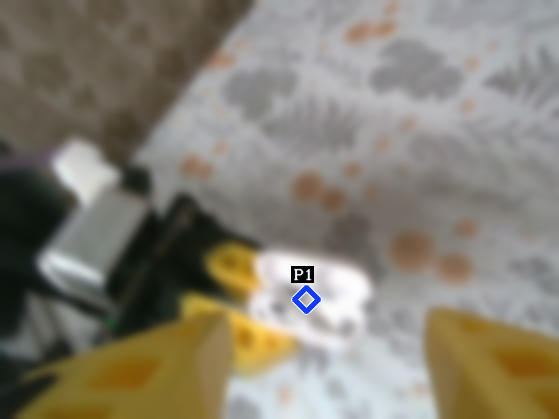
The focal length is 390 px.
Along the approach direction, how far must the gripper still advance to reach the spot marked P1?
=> About 85 millimeters
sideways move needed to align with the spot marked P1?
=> Left 9 millimeters
